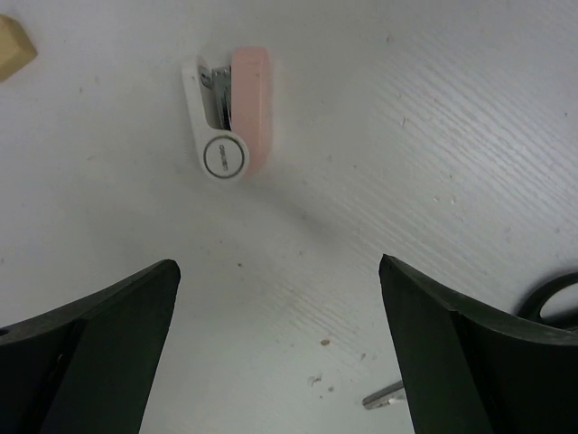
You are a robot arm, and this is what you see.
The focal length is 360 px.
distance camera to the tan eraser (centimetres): 19.4
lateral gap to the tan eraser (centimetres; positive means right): -14.5
